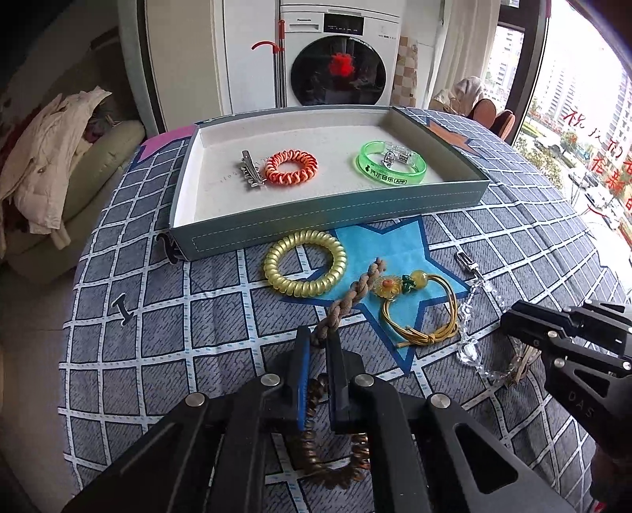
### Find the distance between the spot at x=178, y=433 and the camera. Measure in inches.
2.1 inches

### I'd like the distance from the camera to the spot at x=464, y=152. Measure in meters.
0.312 meters

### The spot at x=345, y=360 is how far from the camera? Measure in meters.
0.094 meters

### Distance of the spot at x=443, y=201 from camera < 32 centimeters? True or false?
true

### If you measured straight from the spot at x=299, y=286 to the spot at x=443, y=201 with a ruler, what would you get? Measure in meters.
0.156 meters

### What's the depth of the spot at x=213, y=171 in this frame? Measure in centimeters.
23.7 centimeters

